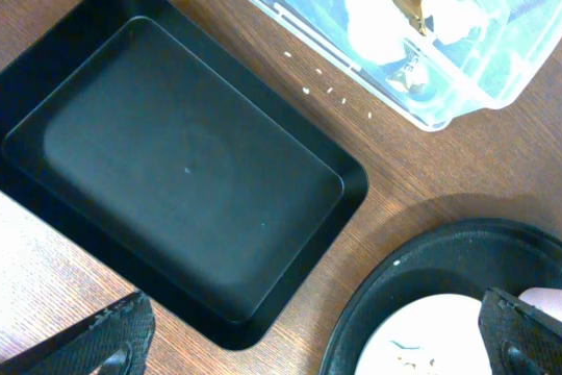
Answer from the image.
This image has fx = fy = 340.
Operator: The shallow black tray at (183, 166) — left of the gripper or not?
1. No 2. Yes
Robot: 2
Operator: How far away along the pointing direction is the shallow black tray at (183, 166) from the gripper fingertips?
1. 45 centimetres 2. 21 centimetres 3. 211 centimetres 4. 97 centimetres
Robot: 2
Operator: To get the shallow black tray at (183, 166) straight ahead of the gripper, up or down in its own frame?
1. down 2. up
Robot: 1
